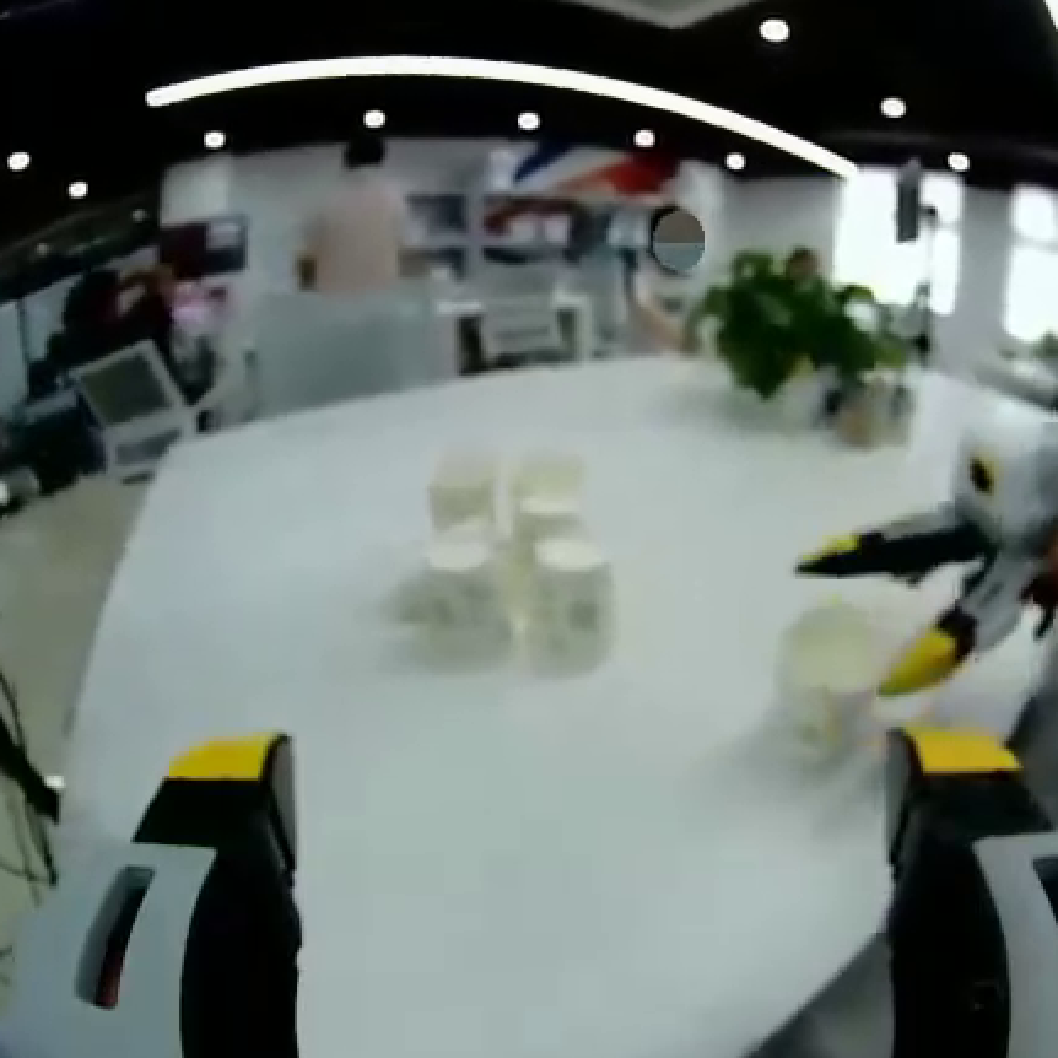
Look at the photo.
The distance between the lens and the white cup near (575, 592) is 344 mm.
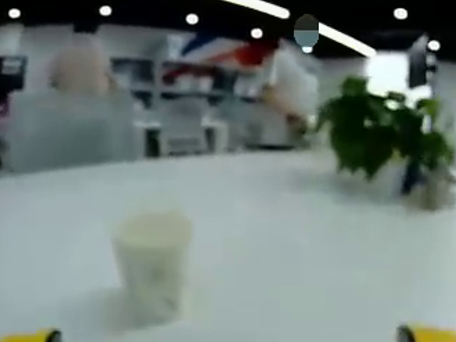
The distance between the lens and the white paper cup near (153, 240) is 235 mm.
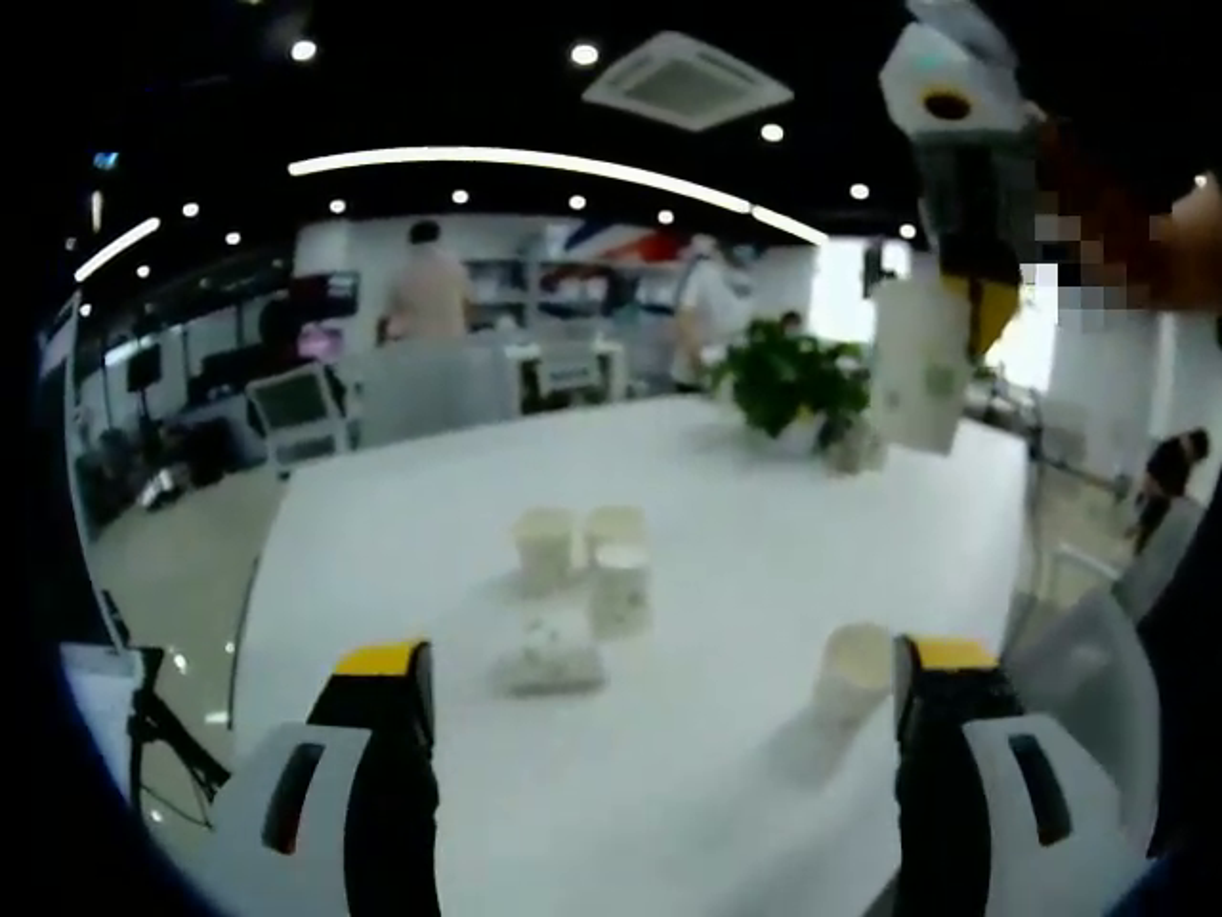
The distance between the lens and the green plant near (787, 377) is 749 mm.
